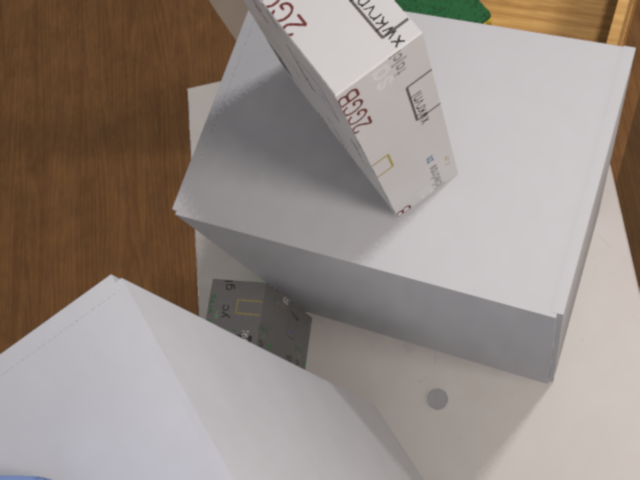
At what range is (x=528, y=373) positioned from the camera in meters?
0.892

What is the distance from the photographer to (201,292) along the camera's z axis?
1.068 m

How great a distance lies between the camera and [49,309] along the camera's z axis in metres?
2.100

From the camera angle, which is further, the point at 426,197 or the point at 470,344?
the point at 470,344

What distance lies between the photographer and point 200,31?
87.83 inches

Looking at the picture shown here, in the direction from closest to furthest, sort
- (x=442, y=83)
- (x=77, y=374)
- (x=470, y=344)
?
(x=77, y=374) < (x=442, y=83) < (x=470, y=344)

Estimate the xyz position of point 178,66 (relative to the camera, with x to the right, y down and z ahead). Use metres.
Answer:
(-0.388, -0.476, 2.216)

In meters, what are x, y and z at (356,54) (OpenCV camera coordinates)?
(0.019, -0.098, 0.425)

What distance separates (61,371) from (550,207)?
365 millimetres

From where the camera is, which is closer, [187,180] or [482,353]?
[187,180]

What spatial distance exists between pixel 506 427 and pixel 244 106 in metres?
0.496

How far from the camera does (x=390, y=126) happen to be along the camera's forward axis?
484 mm

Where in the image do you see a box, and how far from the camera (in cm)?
[366, 88], 43.2 cm

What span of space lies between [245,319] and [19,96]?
175.4 centimetres

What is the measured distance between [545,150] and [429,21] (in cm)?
14.6

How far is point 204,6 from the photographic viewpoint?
2251 millimetres

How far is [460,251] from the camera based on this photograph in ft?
1.940

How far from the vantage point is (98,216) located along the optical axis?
7.032 feet
